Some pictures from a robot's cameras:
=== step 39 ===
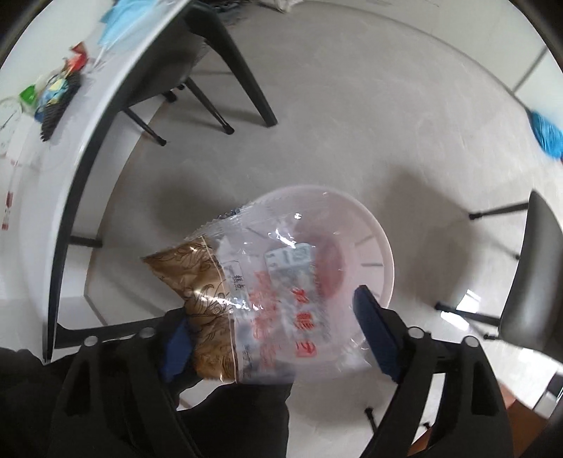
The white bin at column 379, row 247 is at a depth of 0.285 m.
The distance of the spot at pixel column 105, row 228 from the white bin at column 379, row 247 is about 1.509 m.
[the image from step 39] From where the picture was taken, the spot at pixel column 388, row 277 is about 0.267 m away.
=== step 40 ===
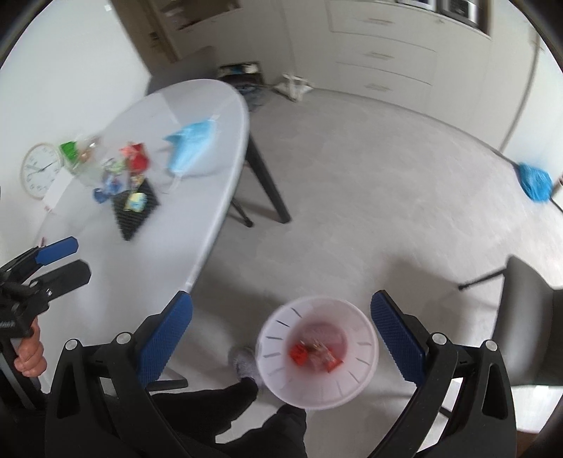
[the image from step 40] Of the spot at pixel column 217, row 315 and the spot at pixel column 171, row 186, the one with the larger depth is the spot at pixel column 217, row 315.
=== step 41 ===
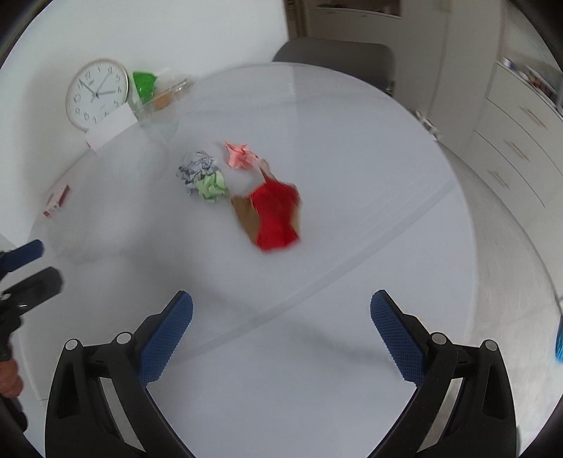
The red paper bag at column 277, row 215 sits 0.214 m from the camera.
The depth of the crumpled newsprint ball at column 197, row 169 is 0.278 m.
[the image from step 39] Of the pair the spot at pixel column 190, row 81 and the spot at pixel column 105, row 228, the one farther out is the spot at pixel column 105, row 228.
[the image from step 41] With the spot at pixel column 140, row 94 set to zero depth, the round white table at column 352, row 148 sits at -0.192 m.
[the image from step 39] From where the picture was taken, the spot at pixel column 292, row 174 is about 0.870 m away.
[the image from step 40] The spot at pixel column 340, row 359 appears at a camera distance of 0.562 m.
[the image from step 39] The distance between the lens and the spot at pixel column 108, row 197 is 1.068 m.
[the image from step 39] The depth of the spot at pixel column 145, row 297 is 0.946 m.
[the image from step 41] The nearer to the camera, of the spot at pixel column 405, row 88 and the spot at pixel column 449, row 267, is the spot at pixel column 449, row 267.
